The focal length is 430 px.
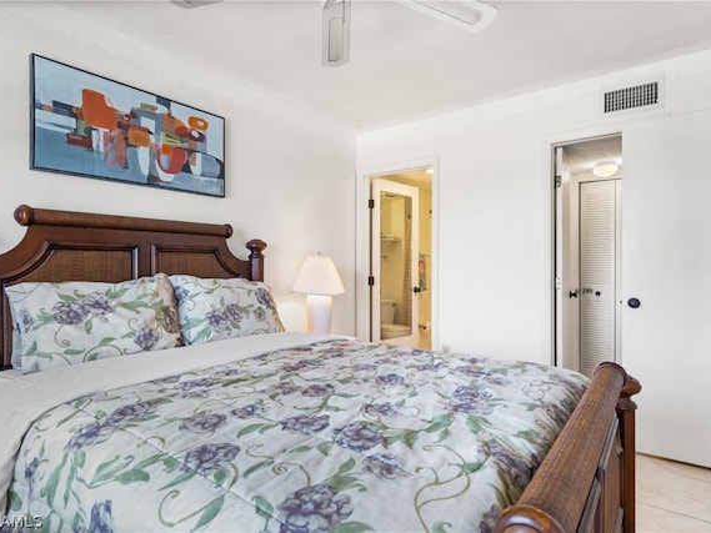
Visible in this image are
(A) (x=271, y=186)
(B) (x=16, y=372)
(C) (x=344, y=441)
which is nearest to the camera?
(C) (x=344, y=441)

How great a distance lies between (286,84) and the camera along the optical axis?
10.2ft

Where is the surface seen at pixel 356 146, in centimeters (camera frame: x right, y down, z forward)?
(1, -118, 423)

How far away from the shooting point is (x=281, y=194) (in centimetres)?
342

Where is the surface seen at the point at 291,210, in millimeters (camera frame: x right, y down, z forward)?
(-518, -457, 3494)

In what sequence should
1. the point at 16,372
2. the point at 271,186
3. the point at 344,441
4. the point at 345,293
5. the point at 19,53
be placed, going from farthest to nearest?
the point at 345,293 → the point at 271,186 → the point at 19,53 → the point at 16,372 → the point at 344,441

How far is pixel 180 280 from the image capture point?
236 cm

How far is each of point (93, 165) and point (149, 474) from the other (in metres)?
1.95

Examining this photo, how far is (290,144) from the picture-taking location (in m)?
3.50

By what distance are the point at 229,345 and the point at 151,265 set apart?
764 millimetres

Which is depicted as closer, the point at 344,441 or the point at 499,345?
the point at 344,441

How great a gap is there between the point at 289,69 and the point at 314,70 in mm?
166

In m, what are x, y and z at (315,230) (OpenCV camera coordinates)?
(-0.35, -0.31, 3.73)

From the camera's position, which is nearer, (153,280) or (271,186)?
(153,280)

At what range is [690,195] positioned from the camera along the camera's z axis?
2595 millimetres

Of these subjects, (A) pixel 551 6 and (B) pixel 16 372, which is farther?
(A) pixel 551 6

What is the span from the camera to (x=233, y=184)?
3.04m

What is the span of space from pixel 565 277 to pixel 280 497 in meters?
2.98

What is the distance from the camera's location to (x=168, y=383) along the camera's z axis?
147 centimetres

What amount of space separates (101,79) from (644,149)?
10.6ft

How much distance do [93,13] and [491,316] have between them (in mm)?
3187

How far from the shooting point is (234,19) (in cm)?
227

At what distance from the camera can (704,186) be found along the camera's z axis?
255cm
